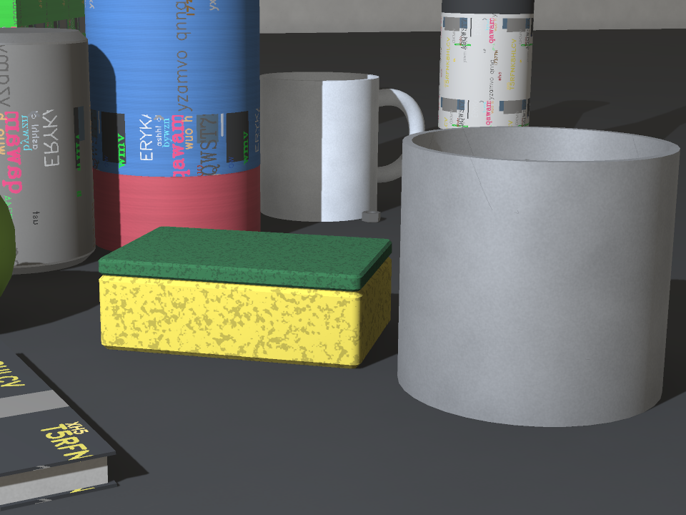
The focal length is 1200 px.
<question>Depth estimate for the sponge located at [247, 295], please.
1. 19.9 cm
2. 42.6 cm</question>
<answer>2. 42.6 cm</answer>
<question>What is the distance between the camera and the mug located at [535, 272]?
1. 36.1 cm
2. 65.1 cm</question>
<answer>1. 36.1 cm</answer>
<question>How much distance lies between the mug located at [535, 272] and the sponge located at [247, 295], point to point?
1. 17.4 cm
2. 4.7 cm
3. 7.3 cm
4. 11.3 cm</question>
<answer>4. 11.3 cm</answer>
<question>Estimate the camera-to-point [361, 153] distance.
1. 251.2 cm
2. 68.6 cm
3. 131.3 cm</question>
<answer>2. 68.6 cm</answer>
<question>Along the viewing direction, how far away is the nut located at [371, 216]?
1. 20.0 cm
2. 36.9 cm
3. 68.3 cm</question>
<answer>3. 68.3 cm</answer>
